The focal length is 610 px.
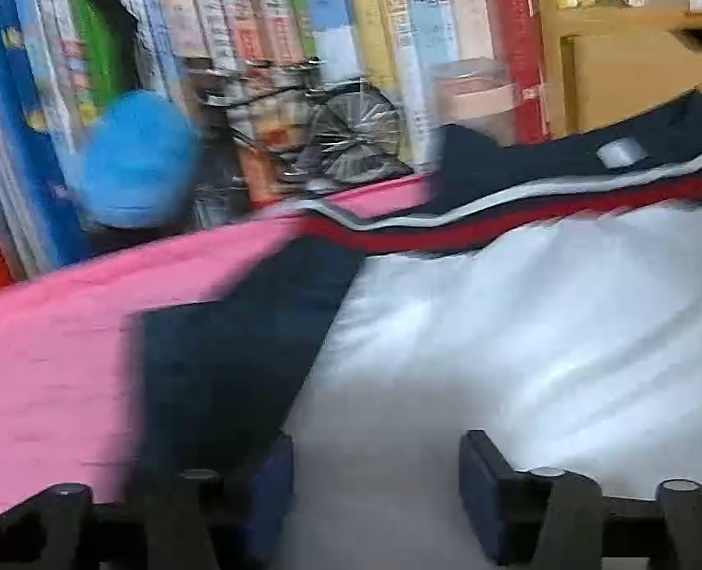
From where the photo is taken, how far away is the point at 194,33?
1.064 feet

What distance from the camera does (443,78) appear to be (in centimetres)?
37.1

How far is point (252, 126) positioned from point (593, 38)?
0.218m

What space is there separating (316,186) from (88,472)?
0.749 feet

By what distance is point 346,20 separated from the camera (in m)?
0.356

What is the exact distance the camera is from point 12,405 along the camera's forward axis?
0.791 ft

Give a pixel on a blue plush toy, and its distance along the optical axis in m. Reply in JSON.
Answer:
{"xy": [136, 166], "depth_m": 0.292}

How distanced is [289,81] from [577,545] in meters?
0.329

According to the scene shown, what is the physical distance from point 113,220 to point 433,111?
0.666ft

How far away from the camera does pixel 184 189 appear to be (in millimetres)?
317

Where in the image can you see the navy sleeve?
(224, 363)

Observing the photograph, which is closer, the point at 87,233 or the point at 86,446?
the point at 86,446

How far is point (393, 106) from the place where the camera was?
1.237ft

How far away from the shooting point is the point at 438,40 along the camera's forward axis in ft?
1.183

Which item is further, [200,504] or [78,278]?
[78,278]

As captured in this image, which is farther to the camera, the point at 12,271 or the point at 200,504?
the point at 12,271

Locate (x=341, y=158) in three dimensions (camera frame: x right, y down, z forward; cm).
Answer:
(-0.6, -7.9, 37.3)

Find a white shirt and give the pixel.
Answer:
(666,347)

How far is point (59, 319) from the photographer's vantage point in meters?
0.298

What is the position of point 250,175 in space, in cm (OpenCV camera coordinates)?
(-6.1, -6.6, 36.3)
